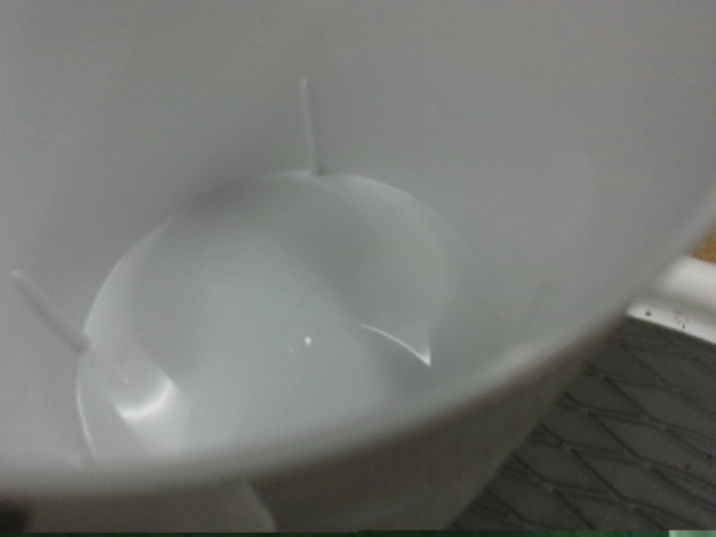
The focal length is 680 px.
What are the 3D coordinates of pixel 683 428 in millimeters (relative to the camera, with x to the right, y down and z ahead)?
(71, 36, 155)

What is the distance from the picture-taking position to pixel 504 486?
0.488ft

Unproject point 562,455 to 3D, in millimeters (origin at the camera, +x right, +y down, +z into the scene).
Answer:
(43, 42, 153)

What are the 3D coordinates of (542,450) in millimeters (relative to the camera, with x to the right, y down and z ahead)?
(39, 41, 154)

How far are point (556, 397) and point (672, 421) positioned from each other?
0.085 feet

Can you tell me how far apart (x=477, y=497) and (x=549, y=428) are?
24 mm

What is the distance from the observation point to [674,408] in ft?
0.519

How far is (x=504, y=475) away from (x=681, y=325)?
0.059m

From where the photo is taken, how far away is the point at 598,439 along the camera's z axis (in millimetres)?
155

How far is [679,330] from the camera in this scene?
0.168 m

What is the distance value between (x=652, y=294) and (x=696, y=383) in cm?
2.3

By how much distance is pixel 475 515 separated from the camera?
145mm

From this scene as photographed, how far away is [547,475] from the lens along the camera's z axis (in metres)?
0.151

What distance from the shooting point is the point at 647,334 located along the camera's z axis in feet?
0.553

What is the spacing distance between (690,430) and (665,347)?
0.021 meters

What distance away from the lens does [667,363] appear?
0.539 ft

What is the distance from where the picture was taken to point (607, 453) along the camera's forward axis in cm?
15.3
